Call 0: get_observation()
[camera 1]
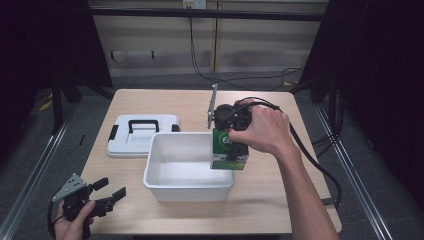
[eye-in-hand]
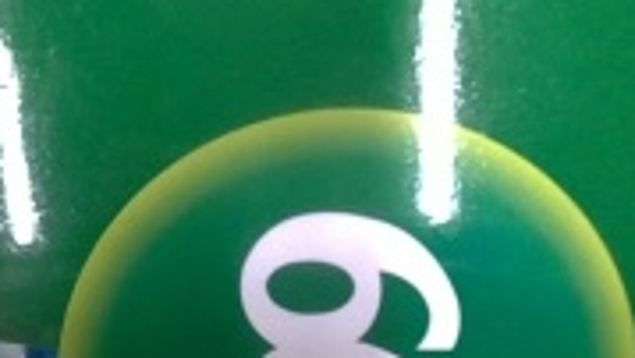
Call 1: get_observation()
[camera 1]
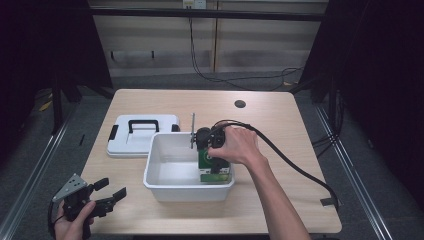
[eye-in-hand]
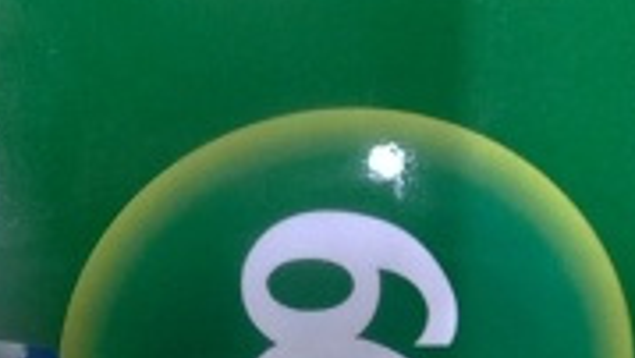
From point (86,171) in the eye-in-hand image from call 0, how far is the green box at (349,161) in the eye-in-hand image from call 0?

approximately 2.4 cm

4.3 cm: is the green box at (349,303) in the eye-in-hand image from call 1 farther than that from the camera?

yes

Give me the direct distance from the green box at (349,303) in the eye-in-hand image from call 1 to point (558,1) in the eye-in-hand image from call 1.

approximately 3.2 cm

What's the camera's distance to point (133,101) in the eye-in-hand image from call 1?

approximately 6.9 cm

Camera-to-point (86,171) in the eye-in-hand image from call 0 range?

approximately 6.9 cm

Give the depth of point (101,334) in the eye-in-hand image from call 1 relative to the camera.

approximately 7.2 cm

